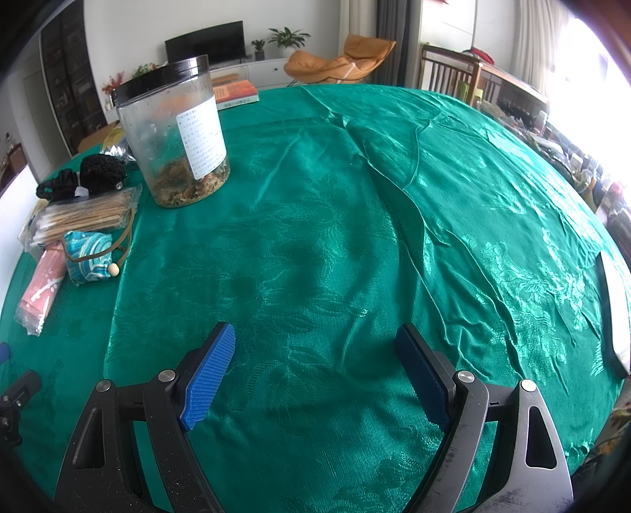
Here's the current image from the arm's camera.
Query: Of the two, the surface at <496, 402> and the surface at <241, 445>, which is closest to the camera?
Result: The surface at <496, 402> is the nearer one.
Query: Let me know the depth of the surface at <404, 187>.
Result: It's 19.4cm away.
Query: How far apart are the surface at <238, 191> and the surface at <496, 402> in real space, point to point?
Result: I'd say 21.7cm.
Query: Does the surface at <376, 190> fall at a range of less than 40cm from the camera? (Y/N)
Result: Y
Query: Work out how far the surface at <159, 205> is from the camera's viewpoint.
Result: 18.9cm or so.
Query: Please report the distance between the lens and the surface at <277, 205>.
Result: Around 18.2cm.
